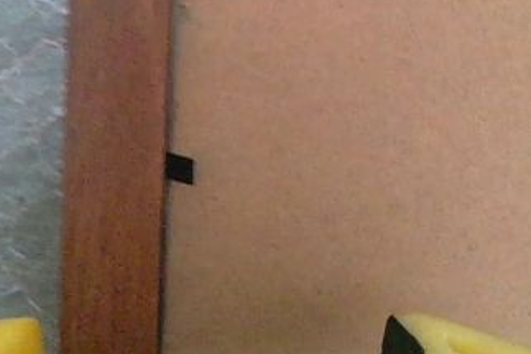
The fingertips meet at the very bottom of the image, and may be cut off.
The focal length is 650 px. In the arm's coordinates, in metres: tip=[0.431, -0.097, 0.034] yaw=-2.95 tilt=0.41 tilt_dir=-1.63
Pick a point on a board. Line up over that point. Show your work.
Board: pixel (443, 43)
Going straight down, the gripper lands at: (200, 300)
Offset right in the picture ≈ 0.044 m
Offset up in the picture ≈ 0.044 m
Picture right, in the arm's axes = (cos(yaw), sin(yaw)) = (cos(-2.95), sin(-2.95)) = (-0.982, -0.190)
Picture up, in the arm's axes = (-sin(yaw), cos(yaw)) = (0.190, -0.982)
Move = offset right × picture right + offset up × picture up = 0.044 × (-0.982, -0.190) + 0.044 × (0.190, -0.982) = (-0.035, -0.052) m
Target = tip + move = (0.431, -0.097) + (-0.035, -0.052) = (0.396, -0.149) m
Length of the move = √((-0.035)² + (-0.052)²) = 0.063 m
Lined up before moving (within 0.02 m)? 0.063 ≥ 0.02, so no
